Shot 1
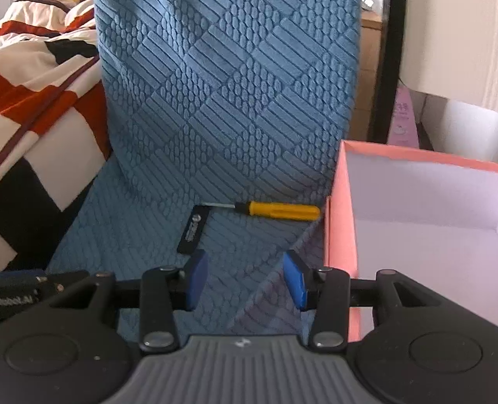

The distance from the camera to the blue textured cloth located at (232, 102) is 14 in.
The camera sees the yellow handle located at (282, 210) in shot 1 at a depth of 15 in.
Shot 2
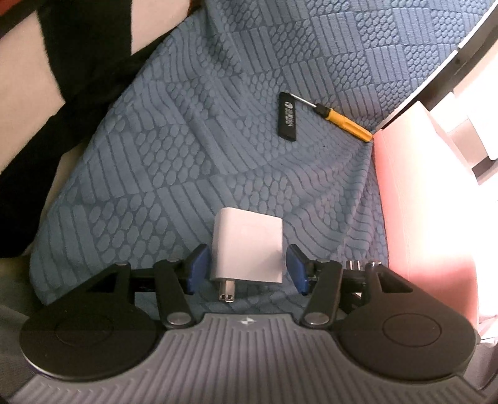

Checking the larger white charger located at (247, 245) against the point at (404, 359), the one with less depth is the point at (404, 359).
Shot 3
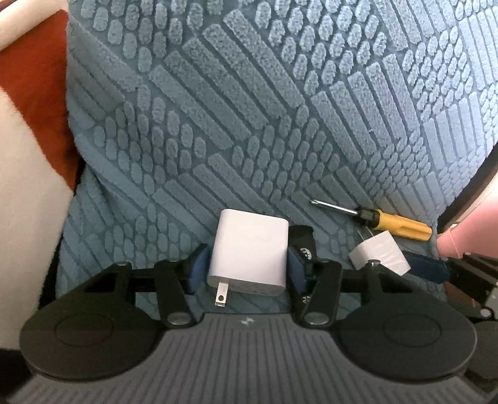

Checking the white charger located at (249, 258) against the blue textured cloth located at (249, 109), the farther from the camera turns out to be the white charger.
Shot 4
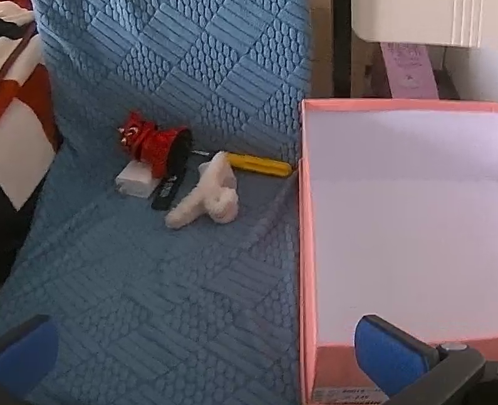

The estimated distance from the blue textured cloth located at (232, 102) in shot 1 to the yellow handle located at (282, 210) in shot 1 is 6 in.
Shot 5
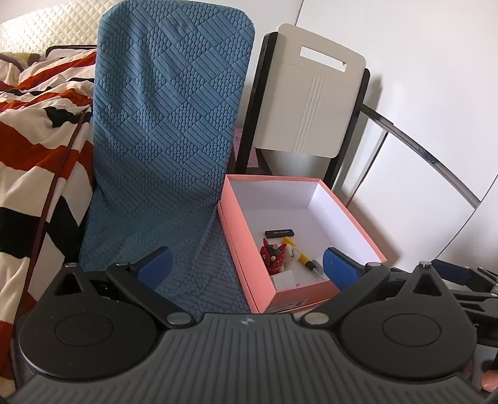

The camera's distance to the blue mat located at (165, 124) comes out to 20 in.
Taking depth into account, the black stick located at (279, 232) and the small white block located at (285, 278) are 7 in apart.
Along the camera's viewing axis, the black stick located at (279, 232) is 24 in out.
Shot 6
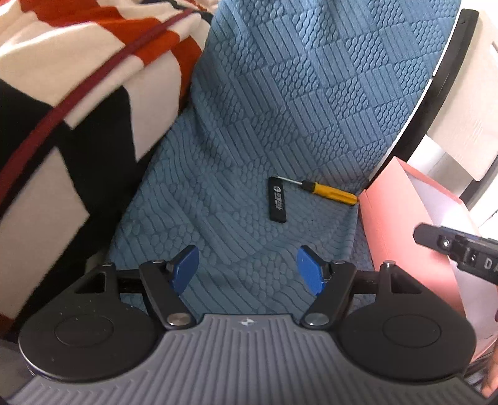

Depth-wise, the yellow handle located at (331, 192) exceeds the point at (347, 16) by 6 in.
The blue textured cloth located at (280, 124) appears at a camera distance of 14 in.
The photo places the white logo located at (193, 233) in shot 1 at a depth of 14 in.
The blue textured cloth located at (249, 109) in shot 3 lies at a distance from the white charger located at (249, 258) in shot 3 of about 3 in.
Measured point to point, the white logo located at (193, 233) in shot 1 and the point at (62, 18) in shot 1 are 44 in apart.
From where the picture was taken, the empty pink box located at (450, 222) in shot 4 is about 20 in away.
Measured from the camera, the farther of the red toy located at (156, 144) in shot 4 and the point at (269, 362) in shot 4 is the red toy located at (156, 144) in shot 4.
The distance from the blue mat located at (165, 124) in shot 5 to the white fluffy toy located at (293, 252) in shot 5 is 16 in.
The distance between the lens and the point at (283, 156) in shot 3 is 5 in.
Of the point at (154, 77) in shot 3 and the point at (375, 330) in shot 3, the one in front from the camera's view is the point at (375, 330) in shot 3.
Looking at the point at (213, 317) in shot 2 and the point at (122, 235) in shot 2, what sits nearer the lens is the point at (213, 317) in shot 2.
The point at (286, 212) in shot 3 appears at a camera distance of 6 in.
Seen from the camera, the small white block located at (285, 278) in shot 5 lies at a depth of 18 in.
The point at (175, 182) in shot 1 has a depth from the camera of 16 in.
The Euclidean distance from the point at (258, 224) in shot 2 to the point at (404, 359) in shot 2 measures 5 in.
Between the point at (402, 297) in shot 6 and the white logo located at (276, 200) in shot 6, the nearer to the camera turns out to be the point at (402, 297) in shot 6.
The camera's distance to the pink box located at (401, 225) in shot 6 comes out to 11 in.
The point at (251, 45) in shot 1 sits 12 in from the camera.
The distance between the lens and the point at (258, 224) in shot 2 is 6 in.
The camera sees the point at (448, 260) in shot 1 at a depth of 12 in.
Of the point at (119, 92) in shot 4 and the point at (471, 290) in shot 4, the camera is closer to the point at (471, 290) in shot 4.
